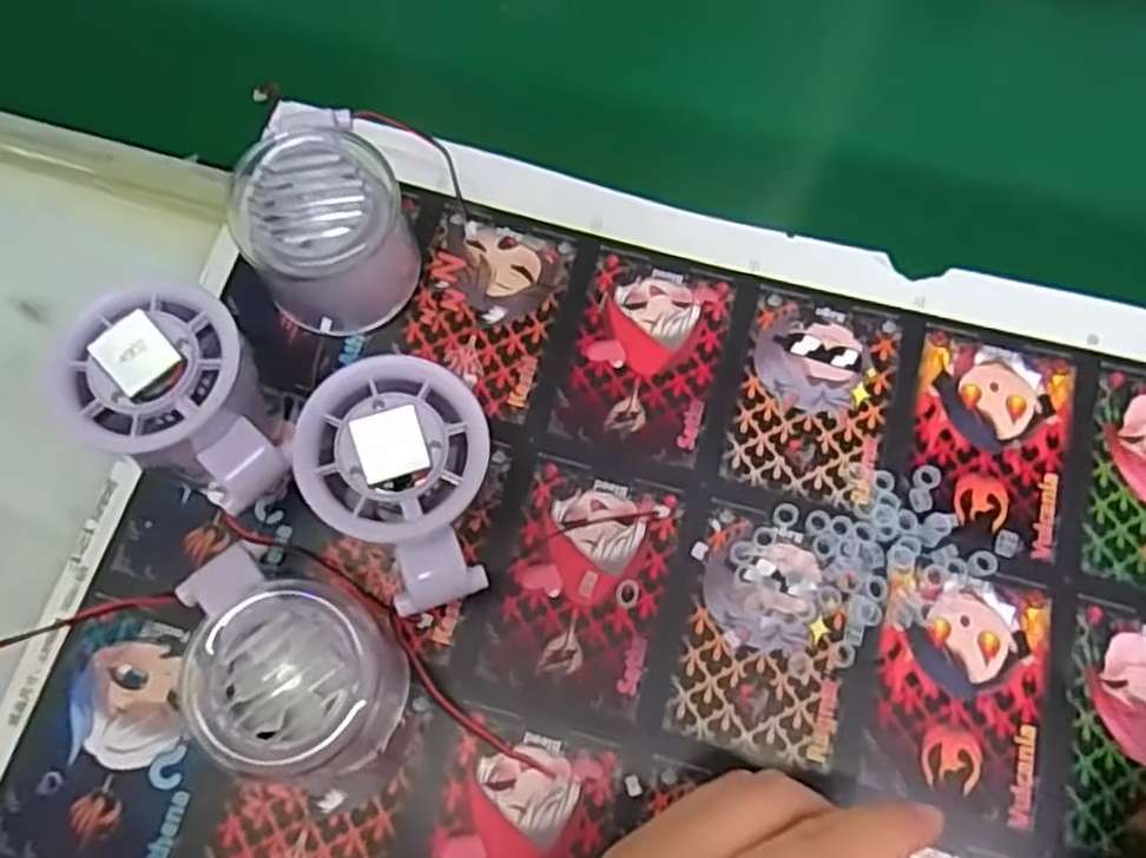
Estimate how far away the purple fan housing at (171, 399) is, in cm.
29.1
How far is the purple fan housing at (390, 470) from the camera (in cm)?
28.9
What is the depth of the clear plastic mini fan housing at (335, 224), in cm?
31.4
